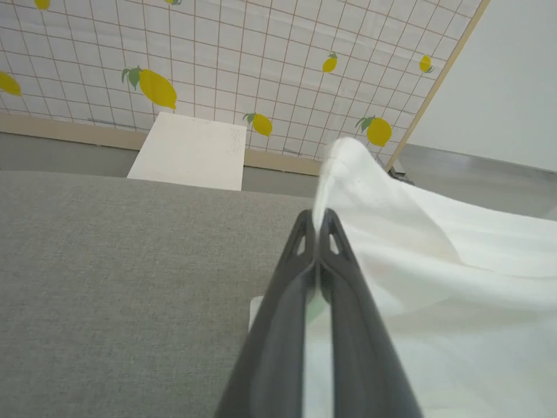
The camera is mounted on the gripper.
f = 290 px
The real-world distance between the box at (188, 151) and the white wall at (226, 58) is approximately 23.0 cm.
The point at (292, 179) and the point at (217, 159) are 29.4 cm apart.
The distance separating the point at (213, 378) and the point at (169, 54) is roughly 66.8 cm.
